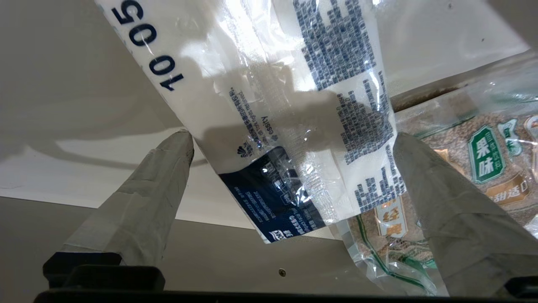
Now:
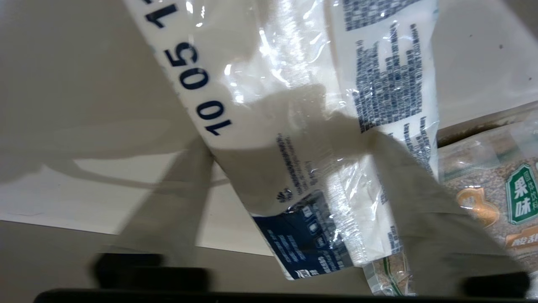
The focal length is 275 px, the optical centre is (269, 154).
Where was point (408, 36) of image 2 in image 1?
out of view
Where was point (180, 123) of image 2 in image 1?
[152, 99]
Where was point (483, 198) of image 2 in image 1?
[448, 159]
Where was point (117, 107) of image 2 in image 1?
[90, 85]
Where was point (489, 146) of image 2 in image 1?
[449, 108]
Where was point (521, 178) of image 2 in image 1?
[483, 139]
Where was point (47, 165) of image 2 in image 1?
[31, 146]
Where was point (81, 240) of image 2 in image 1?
[70, 218]
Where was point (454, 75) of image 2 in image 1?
[410, 41]
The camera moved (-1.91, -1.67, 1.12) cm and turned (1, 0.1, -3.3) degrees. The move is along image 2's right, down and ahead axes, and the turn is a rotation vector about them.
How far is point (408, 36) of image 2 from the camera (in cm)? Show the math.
In image 1: out of view, so can't triangulate
Estimated depth ≈ 7.8 cm
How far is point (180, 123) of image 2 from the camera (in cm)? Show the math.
In image 1: (152, 99)
Lens distortion: small
Corrected for the turn = (152, 99) rotated by (-1, -0.1, 3.3) degrees = (155, 97)
Disparity in y = 97 - 123 = -26 px
Pixels from centre = 97 - 154 = -57 px
Depth = (focal length · move down - pixels from centre · move ahead) / disparity = (275 · (-1.67) - (-57) · 1.12) / (-26) = (-459.25 - (-63.84)) / (-26) = -395.41 / (-26) = 15.2 cm
